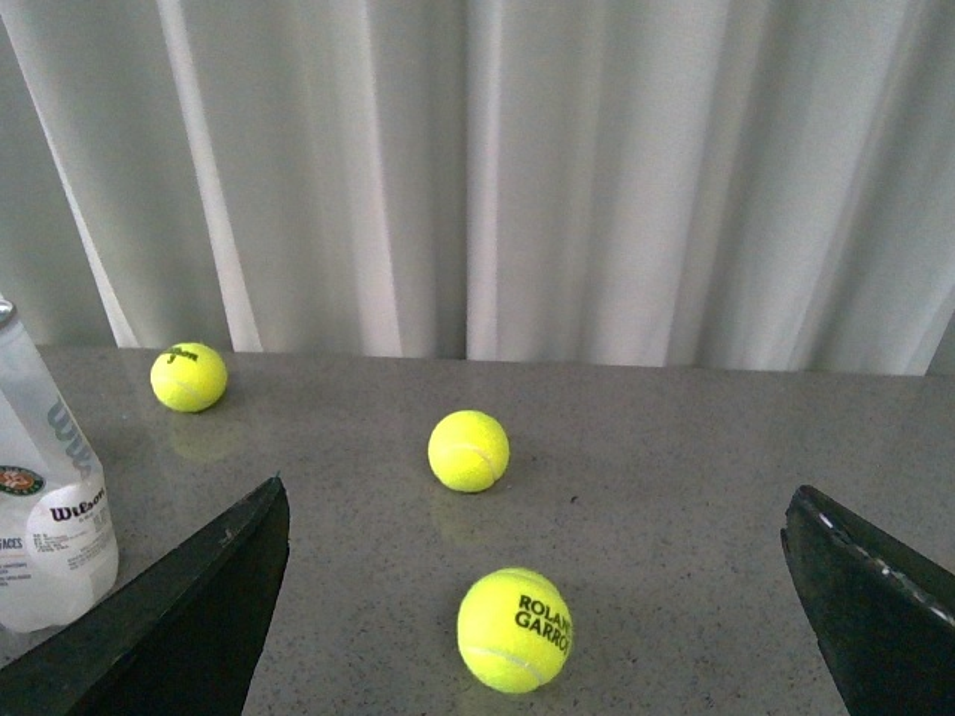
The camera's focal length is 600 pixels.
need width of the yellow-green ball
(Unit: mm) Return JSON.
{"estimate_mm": 66}
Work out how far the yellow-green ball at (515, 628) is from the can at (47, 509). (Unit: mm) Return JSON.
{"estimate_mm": 278}
